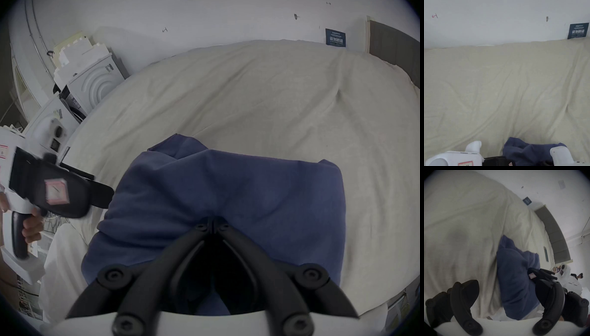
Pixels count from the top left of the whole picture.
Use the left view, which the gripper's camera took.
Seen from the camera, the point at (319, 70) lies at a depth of 219mm.
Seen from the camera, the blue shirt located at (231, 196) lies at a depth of 116mm.
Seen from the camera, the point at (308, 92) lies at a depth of 189mm.
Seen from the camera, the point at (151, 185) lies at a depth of 126mm.
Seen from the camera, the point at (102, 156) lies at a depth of 269mm.
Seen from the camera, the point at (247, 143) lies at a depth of 172mm.
